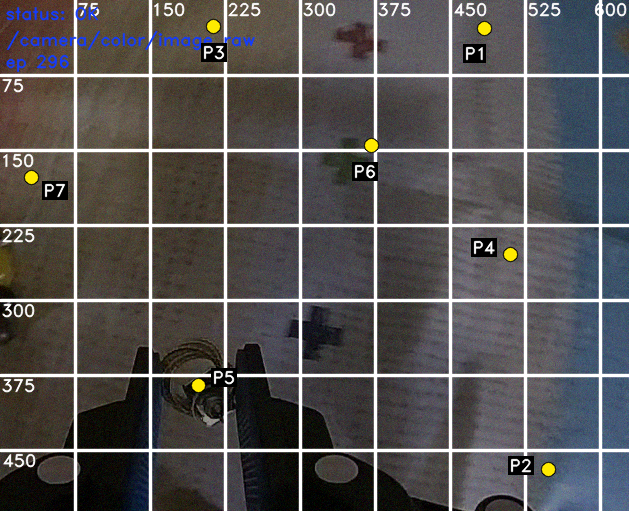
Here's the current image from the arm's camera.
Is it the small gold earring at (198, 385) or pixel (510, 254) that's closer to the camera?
That would be the small gold earring at (198, 385).

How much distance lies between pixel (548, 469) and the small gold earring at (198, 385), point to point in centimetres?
Looks like 11.6 cm.

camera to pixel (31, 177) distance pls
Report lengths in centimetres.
Estimated at 17.0 cm.

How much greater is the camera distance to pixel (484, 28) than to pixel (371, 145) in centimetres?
3.2 cm more distance.

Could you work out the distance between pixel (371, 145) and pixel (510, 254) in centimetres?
Estimated: 6.0 cm.

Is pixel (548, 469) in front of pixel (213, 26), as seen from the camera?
Yes.

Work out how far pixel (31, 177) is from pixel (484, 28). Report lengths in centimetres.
Looks like 19.3 cm.

